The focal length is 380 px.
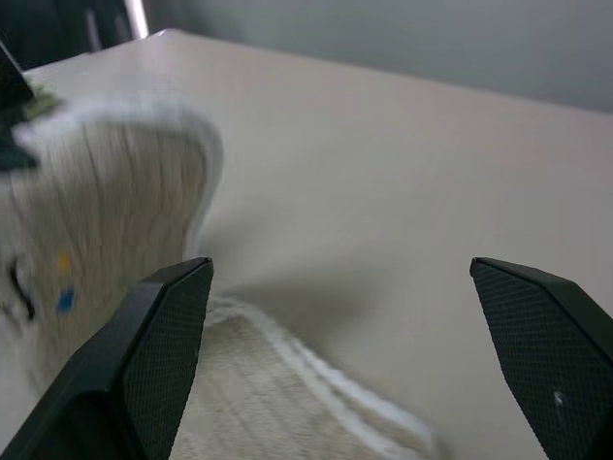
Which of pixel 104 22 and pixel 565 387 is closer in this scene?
pixel 565 387

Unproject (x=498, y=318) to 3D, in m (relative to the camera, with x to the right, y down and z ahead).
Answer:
(0.046, 0.021, 0.092)

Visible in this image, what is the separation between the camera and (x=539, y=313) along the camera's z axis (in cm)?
7.5

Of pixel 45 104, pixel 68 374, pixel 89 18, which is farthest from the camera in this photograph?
pixel 89 18

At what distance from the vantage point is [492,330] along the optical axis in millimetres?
94

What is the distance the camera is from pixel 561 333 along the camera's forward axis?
0.225ft

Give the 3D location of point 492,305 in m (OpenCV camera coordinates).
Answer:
(0.046, 0.018, 0.094)

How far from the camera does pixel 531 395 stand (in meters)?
0.08

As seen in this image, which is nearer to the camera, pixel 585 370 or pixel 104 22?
pixel 585 370

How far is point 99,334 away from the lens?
64 millimetres

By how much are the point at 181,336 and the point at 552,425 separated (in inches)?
2.88

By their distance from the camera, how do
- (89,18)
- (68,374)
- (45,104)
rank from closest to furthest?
1. (68,374)
2. (45,104)
3. (89,18)

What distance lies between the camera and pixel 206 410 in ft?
0.61

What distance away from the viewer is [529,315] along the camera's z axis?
0.08 metres

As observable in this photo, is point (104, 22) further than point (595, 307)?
Yes

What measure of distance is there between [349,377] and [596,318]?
0.494ft

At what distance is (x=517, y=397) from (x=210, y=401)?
0.496 feet

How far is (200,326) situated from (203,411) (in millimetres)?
117

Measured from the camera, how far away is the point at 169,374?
0.233ft

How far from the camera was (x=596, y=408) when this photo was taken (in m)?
0.06

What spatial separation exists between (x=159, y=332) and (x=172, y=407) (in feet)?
0.05

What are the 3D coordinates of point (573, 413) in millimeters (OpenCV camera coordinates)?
(46, 31, 65)
